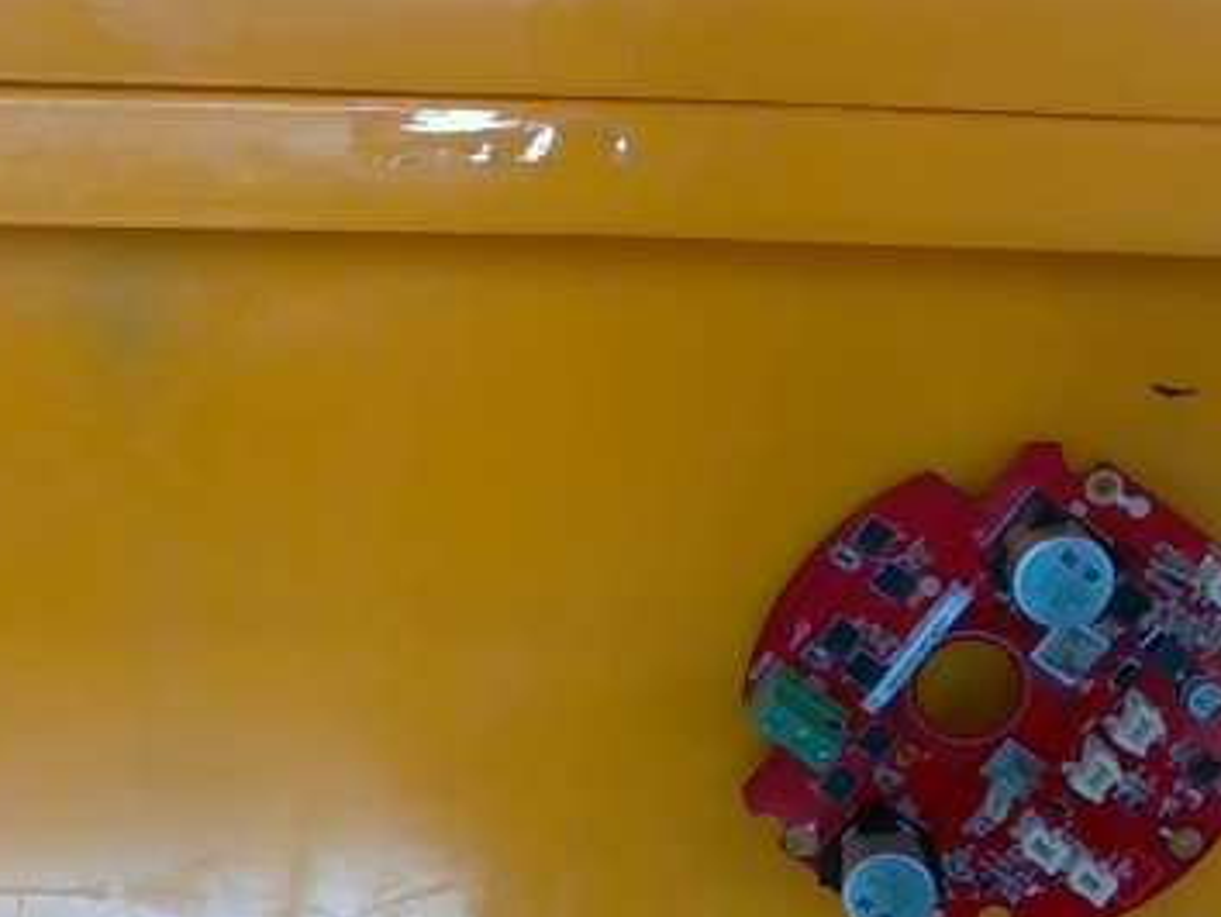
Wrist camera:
Can you tell whether the circuit board seen at (1122,736) is broader than 15 centimetres? -> No.
